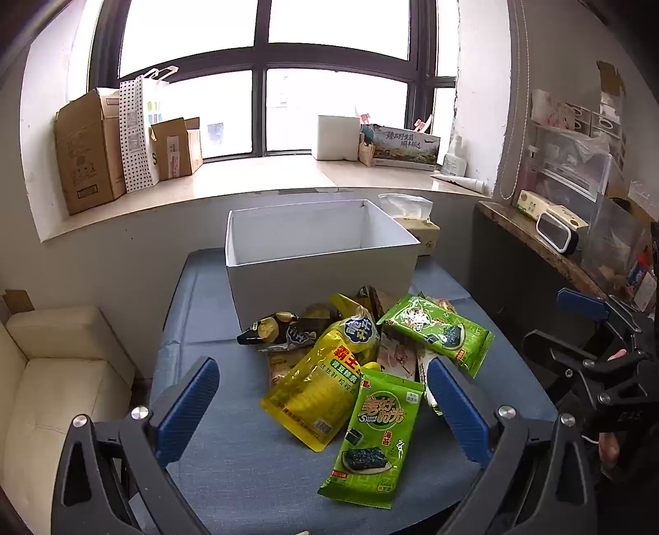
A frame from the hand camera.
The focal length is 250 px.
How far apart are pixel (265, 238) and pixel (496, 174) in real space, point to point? about 754mm
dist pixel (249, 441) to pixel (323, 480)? about 94mm
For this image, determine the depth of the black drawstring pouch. I can't spot any black drawstring pouch.
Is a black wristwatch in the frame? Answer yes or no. no
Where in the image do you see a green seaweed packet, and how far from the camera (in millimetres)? (372, 437), 220mm
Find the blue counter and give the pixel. (247, 473)
